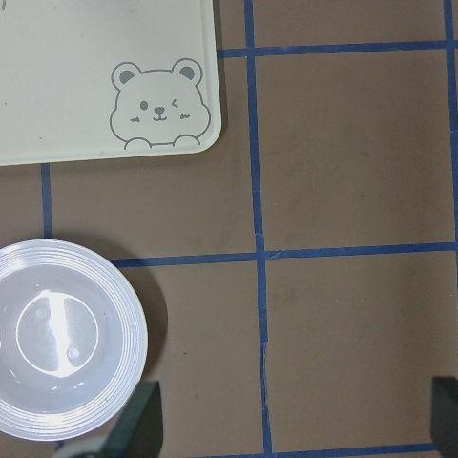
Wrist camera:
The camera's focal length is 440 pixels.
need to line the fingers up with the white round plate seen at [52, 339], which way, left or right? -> Left.
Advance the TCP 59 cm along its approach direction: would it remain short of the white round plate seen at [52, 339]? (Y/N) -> N.
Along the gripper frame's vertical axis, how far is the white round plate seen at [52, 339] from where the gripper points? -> 10.3 cm down.
